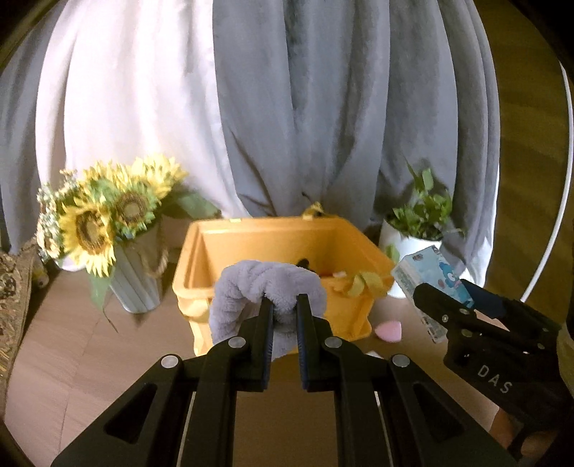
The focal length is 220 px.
Q1. Estimate depth: the spot at pixel column 277, row 221. (in centimetres) Digits only.
A1. 39.5

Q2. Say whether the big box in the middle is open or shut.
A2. Open

Q3. Distance of the spot at pixel column 123, row 261 from the lens? (in centimetres) Digits only.
A3. 26.5

Q4. How far is the spot at pixel column 291, row 412 from me, looking through this camera? (in centimetres) Digits only.
A4. 22.6

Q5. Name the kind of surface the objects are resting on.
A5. A brown wooden surface

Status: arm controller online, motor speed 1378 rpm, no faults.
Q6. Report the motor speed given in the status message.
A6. The motor speed is 1378 rpm.

Q7. What is the depth value of the ribbed grey-green vase at column 138, row 287? (in centimetres) Digits only.
A7. 30.9

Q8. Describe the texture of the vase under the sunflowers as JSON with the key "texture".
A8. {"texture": "ribbed"}

